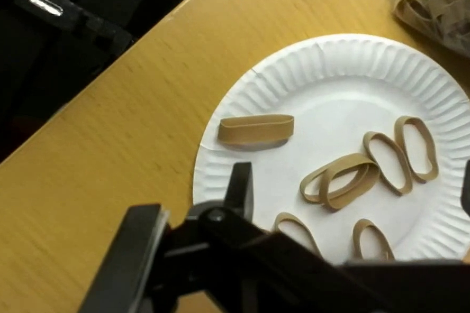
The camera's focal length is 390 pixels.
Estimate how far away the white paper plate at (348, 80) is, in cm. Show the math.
True size ≈ 16.0 cm
Edges: (316, 239), (400, 43)
Size in pixels = √((400 − 316)² + (239 − 43)²) = 213 px
Depth = focal length × true size / size in pixels = 390 × 16.0 / 213 = 29.3 cm
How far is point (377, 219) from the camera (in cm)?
30.8
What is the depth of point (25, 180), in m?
0.267
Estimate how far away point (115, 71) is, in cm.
26.8
